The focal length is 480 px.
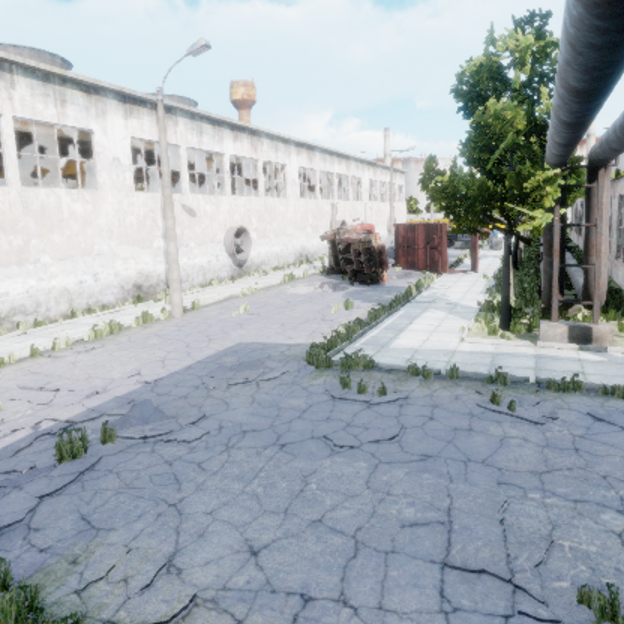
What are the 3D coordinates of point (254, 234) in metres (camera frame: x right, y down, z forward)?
(-3.96, -5.42, 32.81)

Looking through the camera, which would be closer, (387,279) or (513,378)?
(513,378)

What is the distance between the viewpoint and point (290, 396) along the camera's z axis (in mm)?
10428

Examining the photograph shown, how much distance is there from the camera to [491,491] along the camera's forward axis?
6.61 m

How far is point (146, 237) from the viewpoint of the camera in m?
23.8

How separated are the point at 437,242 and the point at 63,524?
26.6m

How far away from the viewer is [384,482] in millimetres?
7007

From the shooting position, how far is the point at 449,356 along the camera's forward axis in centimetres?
1279

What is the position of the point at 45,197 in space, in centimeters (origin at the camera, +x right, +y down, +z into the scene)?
(-1056, -460, 1879)

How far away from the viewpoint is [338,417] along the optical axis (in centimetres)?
925

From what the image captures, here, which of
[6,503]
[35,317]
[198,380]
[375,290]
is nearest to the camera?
[6,503]

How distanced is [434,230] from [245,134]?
546 inches

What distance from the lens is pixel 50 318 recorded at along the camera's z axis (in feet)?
63.6

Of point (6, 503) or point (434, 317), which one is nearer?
point (6, 503)

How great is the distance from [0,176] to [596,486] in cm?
3355

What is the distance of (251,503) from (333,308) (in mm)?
12914

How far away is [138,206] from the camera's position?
76.2ft

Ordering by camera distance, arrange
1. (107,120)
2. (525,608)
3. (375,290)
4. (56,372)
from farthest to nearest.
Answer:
(375,290) → (107,120) → (56,372) → (525,608)

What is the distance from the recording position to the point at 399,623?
4.66 metres

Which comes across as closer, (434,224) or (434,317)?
(434,317)

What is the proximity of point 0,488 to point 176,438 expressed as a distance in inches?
103

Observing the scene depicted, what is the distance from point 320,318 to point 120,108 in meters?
13.9

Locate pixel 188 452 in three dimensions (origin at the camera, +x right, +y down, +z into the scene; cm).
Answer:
(-206, 230, 816)
